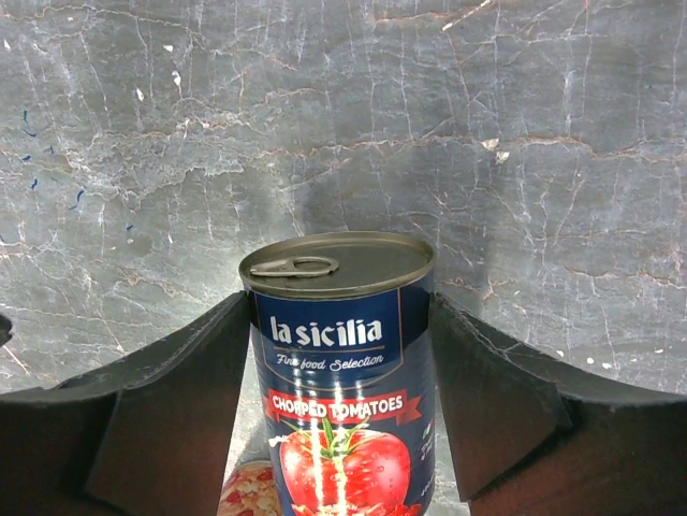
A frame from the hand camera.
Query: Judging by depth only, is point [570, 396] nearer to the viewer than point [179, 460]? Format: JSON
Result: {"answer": true}
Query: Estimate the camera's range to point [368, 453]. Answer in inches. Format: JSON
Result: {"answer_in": 5.6}
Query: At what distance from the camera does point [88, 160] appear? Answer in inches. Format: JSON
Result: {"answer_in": 8.4}
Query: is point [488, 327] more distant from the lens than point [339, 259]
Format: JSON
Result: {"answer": false}
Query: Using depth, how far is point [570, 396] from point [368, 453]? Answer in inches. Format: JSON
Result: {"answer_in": 3.7}
